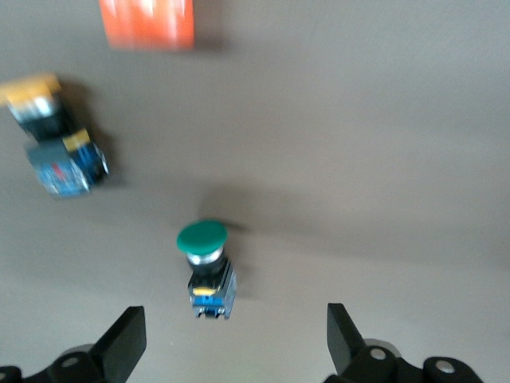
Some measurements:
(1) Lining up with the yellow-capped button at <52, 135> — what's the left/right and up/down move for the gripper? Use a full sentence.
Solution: Centering the claw on the yellow-capped button at <52, 135> means moving it 128 millimetres to the left and 99 millimetres up.
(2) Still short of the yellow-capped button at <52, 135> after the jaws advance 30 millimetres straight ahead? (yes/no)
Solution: Yes
